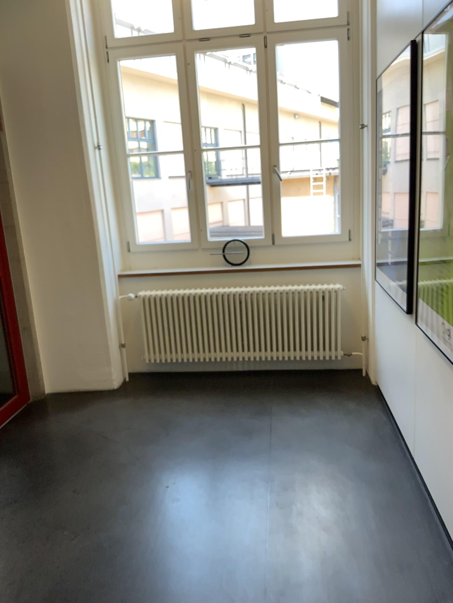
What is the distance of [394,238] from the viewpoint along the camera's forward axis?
2.84 m

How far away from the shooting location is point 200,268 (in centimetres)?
415

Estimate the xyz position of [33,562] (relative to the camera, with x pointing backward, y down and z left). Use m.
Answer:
(-2.18, 1.16, 0.83)

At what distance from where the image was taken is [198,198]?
414cm

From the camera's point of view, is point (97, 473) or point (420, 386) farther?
point (97, 473)

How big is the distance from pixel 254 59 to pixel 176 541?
3.38 meters

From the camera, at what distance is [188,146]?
13.2 ft

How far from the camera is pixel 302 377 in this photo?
4.03 metres

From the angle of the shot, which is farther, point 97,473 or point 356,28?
point 356,28

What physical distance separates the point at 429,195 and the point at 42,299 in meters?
2.89

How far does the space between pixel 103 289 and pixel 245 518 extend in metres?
2.12

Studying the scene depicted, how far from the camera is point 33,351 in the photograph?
3.87m

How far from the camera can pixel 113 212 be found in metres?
4.15

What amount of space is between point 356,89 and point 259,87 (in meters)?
0.73

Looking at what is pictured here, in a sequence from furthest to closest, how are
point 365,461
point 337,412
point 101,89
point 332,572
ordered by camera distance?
point 101,89 → point 337,412 → point 365,461 → point 332,572

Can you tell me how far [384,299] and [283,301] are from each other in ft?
3.12

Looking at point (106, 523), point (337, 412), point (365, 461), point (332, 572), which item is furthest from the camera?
point (337, 412)

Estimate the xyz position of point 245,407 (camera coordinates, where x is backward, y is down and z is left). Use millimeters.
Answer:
(-3562, 797, -140)

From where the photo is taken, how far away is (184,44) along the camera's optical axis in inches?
152

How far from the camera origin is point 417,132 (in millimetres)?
2156

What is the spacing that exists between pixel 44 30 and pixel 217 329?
248cm

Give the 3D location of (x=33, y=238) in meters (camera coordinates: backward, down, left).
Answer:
(-3.77, -0.43, 1.44)

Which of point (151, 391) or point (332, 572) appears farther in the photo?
point (151, 391)
